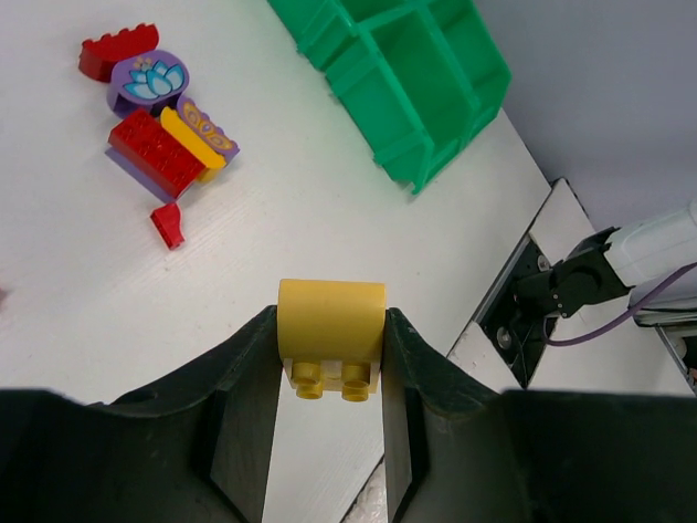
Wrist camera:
Is the yellow lego seen at 330,325 at less than 0.2 m from the camera?
Answer:
yes
Farther one, the tray seen at 432,163 or the yellow bar seen at 194,135?
Answer:
tray
How far off is the point at 31,144 from whoever took this picture in metres? A rough figure will do. Just the number.
Answer:
0.30
